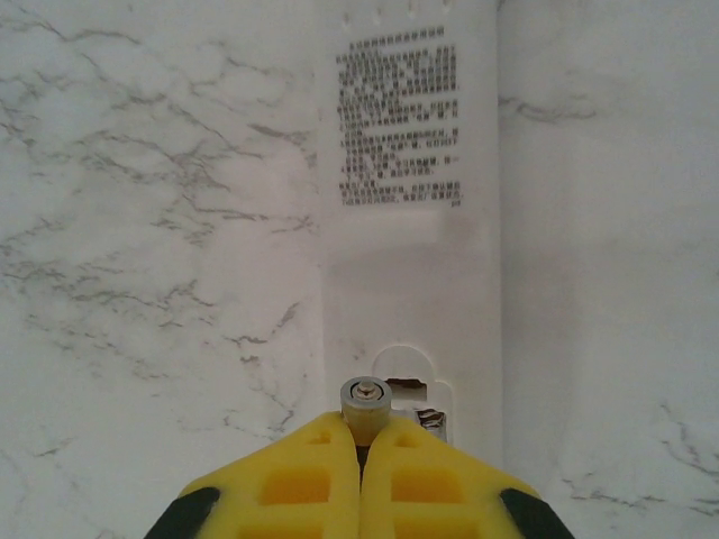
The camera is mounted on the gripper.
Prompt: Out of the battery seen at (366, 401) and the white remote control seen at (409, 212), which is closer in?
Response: battery

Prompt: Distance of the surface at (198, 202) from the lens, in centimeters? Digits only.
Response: 15.2

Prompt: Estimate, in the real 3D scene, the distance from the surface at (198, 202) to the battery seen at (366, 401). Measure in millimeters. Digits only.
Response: 101

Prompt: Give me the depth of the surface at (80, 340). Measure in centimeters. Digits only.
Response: 17.2

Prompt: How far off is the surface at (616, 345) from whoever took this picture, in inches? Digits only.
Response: 4.6

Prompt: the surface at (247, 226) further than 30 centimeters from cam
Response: no

